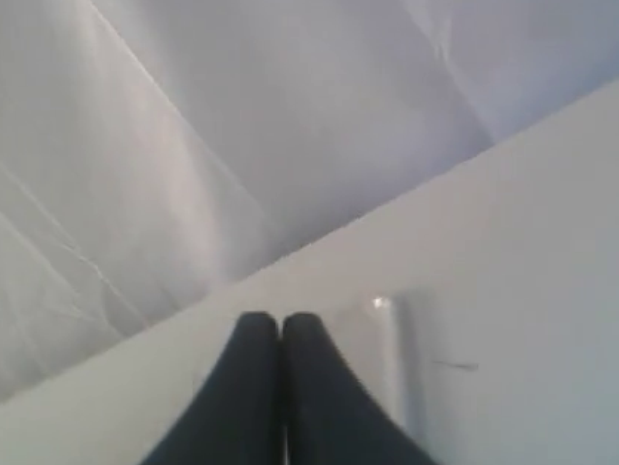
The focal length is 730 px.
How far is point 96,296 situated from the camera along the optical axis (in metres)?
0.805

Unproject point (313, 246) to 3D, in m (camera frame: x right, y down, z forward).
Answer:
(0.003, 0.013, 0.707)

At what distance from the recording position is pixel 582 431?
0.402 meters

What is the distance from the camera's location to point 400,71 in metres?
0.649

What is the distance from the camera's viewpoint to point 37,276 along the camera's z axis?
31.39 inches

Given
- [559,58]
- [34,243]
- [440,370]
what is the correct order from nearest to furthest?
[440,370], [559,58], [34,243]

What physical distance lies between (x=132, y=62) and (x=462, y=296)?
0.362 metres

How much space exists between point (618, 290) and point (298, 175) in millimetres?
324

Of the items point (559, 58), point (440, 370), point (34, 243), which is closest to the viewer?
point (440, 370)

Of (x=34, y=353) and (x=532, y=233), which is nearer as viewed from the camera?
(x=532, y=233)

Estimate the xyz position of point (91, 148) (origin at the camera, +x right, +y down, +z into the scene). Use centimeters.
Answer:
(-21.7, -8.3, 71.1)

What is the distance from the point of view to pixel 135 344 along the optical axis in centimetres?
72.5

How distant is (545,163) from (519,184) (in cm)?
3.1

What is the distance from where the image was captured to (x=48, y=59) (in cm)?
66.5

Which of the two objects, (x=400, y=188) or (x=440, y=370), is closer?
(x=440, y=370)

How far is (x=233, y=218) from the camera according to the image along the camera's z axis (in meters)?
0.739

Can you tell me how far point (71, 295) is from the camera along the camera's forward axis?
0.807m

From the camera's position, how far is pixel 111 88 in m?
0.676

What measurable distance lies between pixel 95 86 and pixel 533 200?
1.329 ft

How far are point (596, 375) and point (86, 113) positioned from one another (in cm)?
49.7

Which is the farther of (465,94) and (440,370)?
(465,94)

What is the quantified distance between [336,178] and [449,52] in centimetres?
15.8

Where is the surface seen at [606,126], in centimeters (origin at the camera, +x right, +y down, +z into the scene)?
(24.8, -9.0, 62.9)
